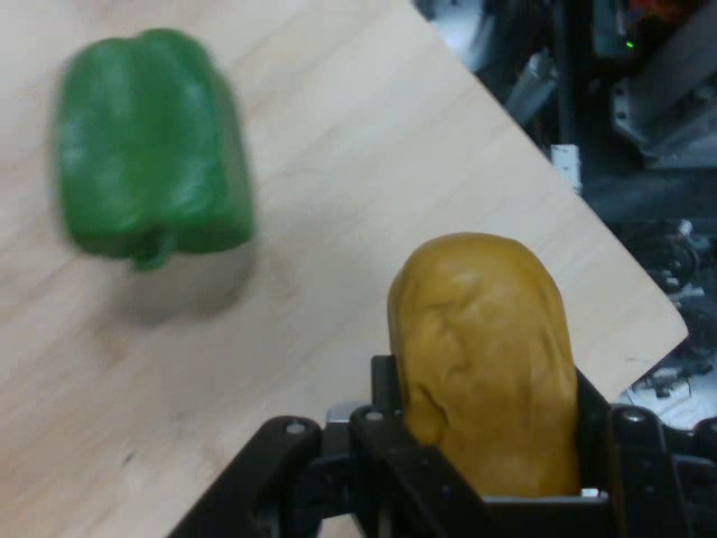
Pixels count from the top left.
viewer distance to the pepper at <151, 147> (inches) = 9.0
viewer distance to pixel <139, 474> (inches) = 11.1
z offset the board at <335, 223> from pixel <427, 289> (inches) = 5.0
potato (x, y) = <484, 359>
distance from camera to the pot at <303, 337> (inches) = not visible
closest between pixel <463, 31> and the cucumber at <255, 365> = not found
